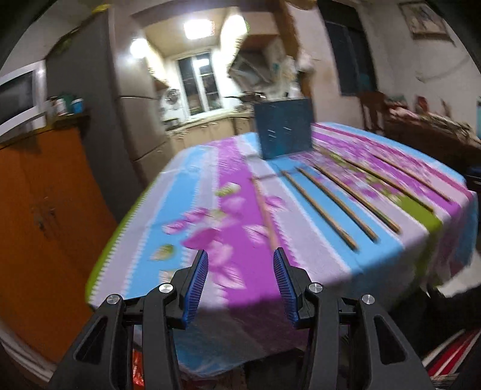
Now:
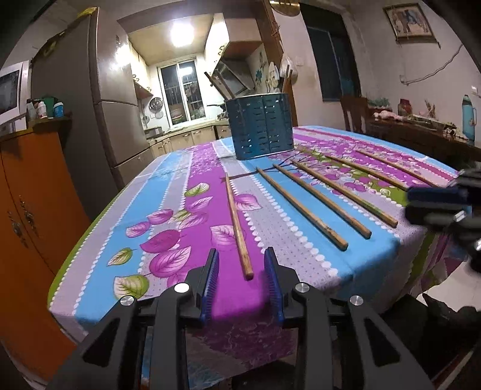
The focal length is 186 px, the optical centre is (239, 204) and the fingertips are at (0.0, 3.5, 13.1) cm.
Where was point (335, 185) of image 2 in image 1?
[352, 192]
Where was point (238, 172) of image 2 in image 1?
[264, 173]
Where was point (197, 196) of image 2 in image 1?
[229, 196]
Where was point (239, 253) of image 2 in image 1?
[271, 249]
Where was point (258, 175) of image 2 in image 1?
[284, 178]
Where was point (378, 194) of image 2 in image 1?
[389, 202]
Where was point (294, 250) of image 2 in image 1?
[316, 249]
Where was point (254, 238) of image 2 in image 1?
[282, 237]
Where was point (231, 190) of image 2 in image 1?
[258, 191]
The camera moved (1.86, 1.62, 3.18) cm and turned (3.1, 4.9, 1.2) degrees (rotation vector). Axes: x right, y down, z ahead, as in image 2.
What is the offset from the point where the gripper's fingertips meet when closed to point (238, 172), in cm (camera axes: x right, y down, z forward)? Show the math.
Same point in image 1: (264, 173)
Lens distortion: small
Corrected for the turn = (264, 173) rotated by (-3.1, -4.9, -1.2) degrees = (247, 183)
Shift in y = 183 - 172 = 11 px
Pixels from centre = 183 - 204 = -21 px
Depth = (focal length · move down - pixels from centre · move ahead) / shift = (186 · 1.62 - (-21) · 3.18) / 11 = (301.32 - (-66.78)) / 11 = 368.1 / 11 = 33.5 cm
Right of the camera = (x - centre x) · depth / focal length = (238 - 239) · 33.5 / 186 = -0.2 cm
Down from the camera = (y - centre y) · depth / focal length = (172 - 204) · 33.5 / 186 = -5.8 cm
From the fingertips = (right, down, depth) - fingertips = (-0.2, -5.8, 33.5) - (0.0, 3.5, 13.1) = (-0.2, -9.3, 20.4) cm
Is that point where the fingertips would close? no
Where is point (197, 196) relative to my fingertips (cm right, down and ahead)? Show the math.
Same point in image 1: (229, 196)
Lens distortion: small
Corrected for the turn = (229, 196) rotated by (-3.1, -4.9, -1.2) degrees = (213, 206)
Shift in x = 213 - 197 = 16 px
Pixels from centre = 213 - 239 = -26 px
Depth = (focal length · move right - pixels from centre · move ahead) / shift = (186 · 1.86 - (-26) · 3.18) / 16 = (345.96 - (-82.68)) / 16 = 428.64 / 16 = 26.8 cm
Right of the camera ≈ -6.2 cm
Down from the camera ≈ -1.1 cm
From the fingertips = (right, down, depth) - fingertips = (-6.2, -1.1, 26.8) - (0.0, 3.5, 13.1) = (-6.2, -4.6, 13.7) cm
Is that point where the fingertips would close? no
